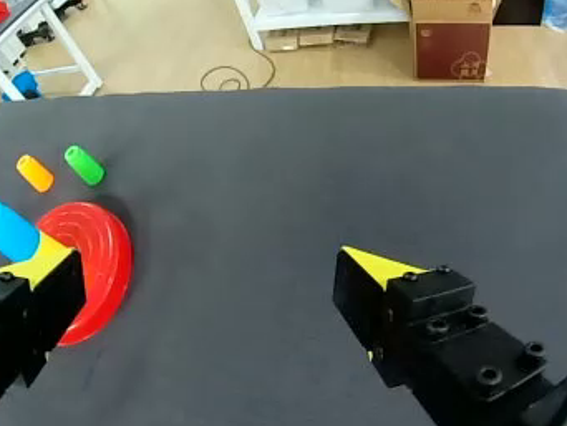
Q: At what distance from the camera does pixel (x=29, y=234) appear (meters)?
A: 0.264 meters
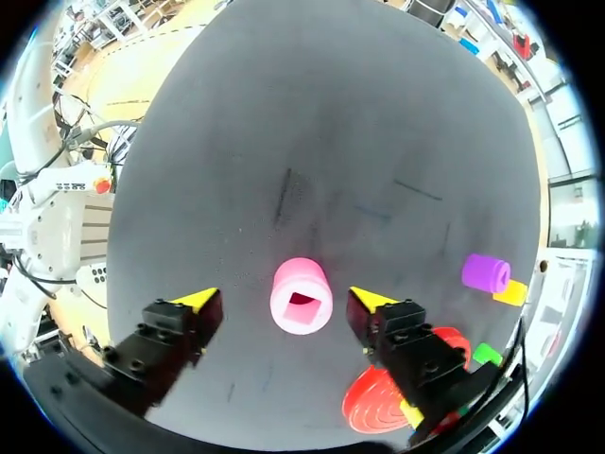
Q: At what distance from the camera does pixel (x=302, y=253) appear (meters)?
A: 0.148 meters
